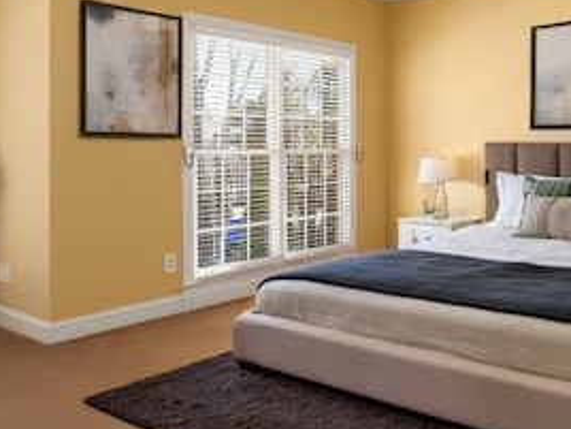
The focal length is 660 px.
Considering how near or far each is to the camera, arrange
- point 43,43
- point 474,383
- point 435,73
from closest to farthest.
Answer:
point 474,383, point 43,43, point 435,73

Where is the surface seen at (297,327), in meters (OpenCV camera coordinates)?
(0.08, 0.55, 3.42)

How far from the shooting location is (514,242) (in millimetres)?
4135

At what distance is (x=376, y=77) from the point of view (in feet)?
20.9

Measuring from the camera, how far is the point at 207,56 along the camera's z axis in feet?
16.8

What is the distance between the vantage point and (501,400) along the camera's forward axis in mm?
2551

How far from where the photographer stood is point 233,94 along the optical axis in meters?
5.31

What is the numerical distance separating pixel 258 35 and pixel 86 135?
1.59 metres

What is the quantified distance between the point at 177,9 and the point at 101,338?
226cm

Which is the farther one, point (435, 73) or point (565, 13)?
point (435, 73)

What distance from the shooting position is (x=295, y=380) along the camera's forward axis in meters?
3.50

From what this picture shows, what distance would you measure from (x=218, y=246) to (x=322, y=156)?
4.33 feet

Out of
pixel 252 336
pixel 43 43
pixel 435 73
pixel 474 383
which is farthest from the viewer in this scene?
pixel 435 73

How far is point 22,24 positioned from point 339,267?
8.74 feet

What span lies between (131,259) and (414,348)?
2.48 meters

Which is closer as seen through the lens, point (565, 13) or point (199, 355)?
point (199, 355)

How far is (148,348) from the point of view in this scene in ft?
14.1

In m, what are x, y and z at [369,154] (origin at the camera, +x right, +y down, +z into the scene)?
(0.83, -0.58, 6.38)

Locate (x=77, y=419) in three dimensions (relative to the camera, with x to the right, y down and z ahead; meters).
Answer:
(-0.87, 0.89, 3.30)

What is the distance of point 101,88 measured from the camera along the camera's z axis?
460 centimetres

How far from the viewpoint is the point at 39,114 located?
14.7 feet

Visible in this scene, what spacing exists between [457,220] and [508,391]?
10.0 ft

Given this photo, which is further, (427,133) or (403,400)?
(427,133)
